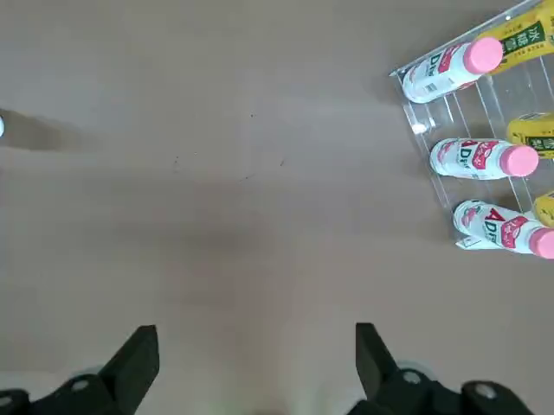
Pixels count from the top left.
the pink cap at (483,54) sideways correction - 25 centimeters right.
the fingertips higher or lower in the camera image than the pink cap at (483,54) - Lower.
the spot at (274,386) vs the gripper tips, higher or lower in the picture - Lower.
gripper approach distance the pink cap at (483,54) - 27 centimeters.
